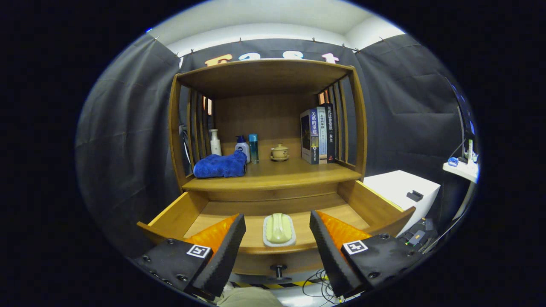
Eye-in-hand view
* **range to the pale green plastic brush at (279, 229):** 11.6 inches.
* **range to the spot at (240, 209):** 17.5 inches.
* **range to the spot at (287, 233):** 11.2 inches.
* **range to the spot at (294, 241):** 10.5 inches.
* **range to the spot at (276, 209):** 17.4 inches.
* **range to the spot at (186, 140):** 41.6 inches.
* **the spot at (279, 206) depth estimate:** 18.1 inches.
* **range to the spot at (265, 65):** 12.8 inches.
